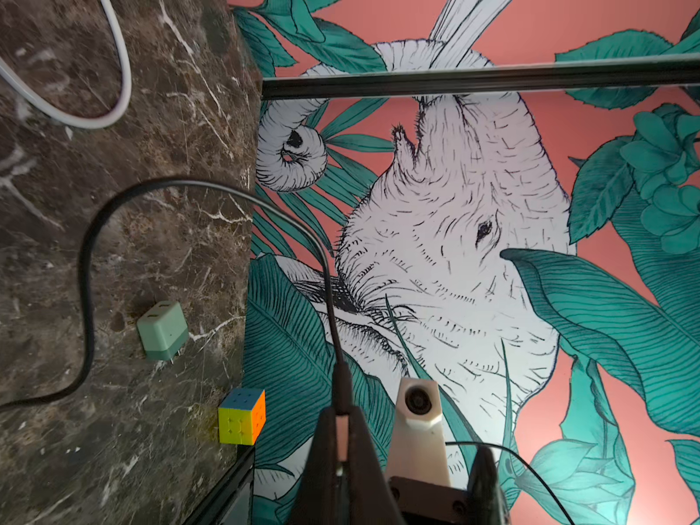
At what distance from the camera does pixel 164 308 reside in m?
0.31

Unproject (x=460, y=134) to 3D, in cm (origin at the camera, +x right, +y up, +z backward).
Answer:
(24.5, 27.1, -66.2)

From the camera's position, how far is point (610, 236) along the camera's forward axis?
0.60 metres

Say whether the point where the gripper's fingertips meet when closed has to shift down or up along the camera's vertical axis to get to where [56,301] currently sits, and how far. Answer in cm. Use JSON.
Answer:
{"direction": "up", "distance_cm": 2.1}

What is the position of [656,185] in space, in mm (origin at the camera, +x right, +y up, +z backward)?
(619, 146, -612)

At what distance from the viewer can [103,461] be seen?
0.26 m

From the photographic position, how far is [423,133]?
0.67 m

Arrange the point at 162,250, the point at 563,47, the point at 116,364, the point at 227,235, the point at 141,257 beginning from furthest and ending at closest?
the point at 563,47 → the point at 227,235 → the point at 162,250 → the point at 141,257 → the point at 116,364

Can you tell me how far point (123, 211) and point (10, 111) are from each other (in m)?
0.10

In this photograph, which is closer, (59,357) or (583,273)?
(59,357)

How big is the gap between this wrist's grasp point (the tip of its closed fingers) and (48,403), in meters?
0.25

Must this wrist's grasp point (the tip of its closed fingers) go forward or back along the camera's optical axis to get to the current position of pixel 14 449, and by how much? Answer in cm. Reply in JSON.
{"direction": "forward", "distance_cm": 9.5}

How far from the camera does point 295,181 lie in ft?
2.22

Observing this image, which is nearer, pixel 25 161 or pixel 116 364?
pixel 25 161

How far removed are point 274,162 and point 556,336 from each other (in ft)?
2.25

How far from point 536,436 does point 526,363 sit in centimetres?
12.2

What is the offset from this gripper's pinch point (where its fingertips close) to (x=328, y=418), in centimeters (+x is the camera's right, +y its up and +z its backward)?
(-0.4, 0.5, 0.9)

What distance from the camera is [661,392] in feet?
1.83

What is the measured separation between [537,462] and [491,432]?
0.289 feet

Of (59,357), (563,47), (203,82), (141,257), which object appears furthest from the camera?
(563,47)

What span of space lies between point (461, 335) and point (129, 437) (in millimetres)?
541

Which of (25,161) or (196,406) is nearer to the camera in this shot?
(25,161)

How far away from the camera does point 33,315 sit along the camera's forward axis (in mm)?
200

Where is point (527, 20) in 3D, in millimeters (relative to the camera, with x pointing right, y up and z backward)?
(329, 421, -545)

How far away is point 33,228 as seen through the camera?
199mm

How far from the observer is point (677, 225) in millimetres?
596

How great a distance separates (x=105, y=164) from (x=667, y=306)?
89.2 centimetres
